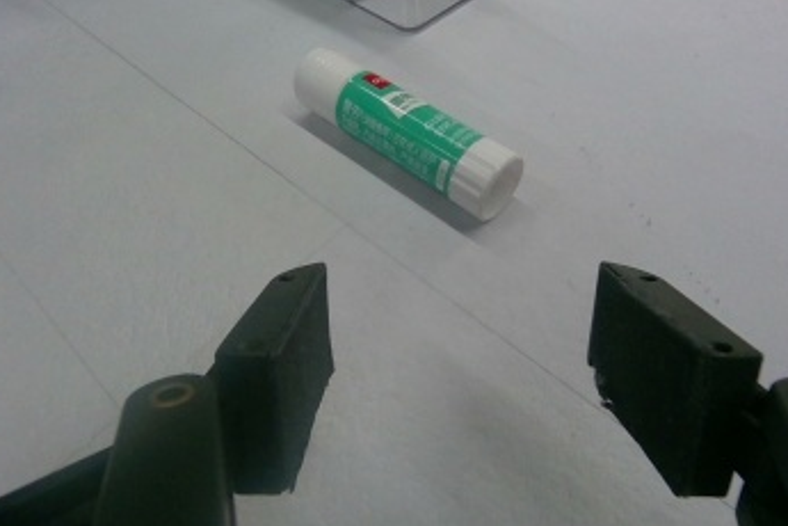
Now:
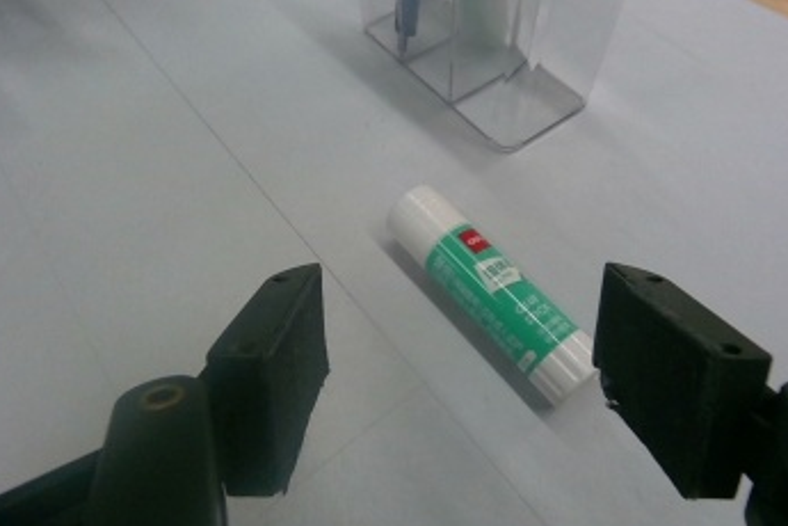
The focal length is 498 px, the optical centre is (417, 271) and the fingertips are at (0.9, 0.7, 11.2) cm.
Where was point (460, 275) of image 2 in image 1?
[368, 111]
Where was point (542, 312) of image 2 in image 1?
[448, 126]
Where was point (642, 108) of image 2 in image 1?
out of view
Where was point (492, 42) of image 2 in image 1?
out of view
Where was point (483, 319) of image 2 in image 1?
[396, 146]
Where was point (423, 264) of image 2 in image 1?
[334, 117]
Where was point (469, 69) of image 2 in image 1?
out of view
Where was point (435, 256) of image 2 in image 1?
[342, 102]
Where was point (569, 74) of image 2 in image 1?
out of view
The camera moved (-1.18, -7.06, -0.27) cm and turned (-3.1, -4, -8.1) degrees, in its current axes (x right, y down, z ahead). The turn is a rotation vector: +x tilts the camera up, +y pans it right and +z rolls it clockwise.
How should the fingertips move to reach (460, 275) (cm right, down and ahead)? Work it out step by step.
Match in image 1: (368, 111)
Lens distortion: small
Without the rotation = (368, 111) rotated by (3.1, 4, 8.1) degrees = (427, 78)
Disparity in y = 78 - 275 = -197 px
Pixels from centre = 78 - 271 = -193 px
Depth = (focal length * move down - pixels from centre * move ahead) / disparity = (498 * (-7.06) - (-193) * (-0.27)) / (-197) = (-3515.88 - 52.11) / (-197) = -3567.99 / (-197) = 18.1 cm
Right of the camera = (x - centre x) * depth / focal length = (460 - 417) * 18.1 / 498 = 1.6 cm
Down from the camera = (y - centre y) * depth / focal length = (275 - 271) * 18.1 / 498 = 0.1 cm
From the fingertips = (right, down, depth) - fingertips = (1.6, 0.1, 18.1) - (0.9, 0.7, 11.2) = (0.7, -0.6, 6.9) cm
Between the fingers? no
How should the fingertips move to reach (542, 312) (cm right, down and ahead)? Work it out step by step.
Match in image 1: (448, 126)
Lens distortion: small
Without the rotation = (448, 126) rotated by (3.1, 4, 8.1) degrees = (506, 104)
Disparity in y = 104 - 312 = -208 px
Pixels from centre = 104 - 271 = -167 px
Depth = (focal length * move down - pixels from centre * move ahead) / disparity = (498 * (-7.06) - (-167) * (-0.27)) / (-208) = (-3515.88 - 45.09) / (-208) = -3560.97 / (-208) = 17.1 cm
Right of the camera = (x - centre x) * depth / focal length = (542 - 417) * 17.1 / 498 = 4.3 cm
Down from the camera = (y - centre y) * depth / focal length = (312 - 271) * 17.1 / 498 = 1.4 cm
From the fingertips = (right, down, depth) - fingertips = (4.3, 1.4, 17.1) - (0.9, 0.7, 11.2) = (3.4, 0.7, 5.9) cm
Between the fingers? no
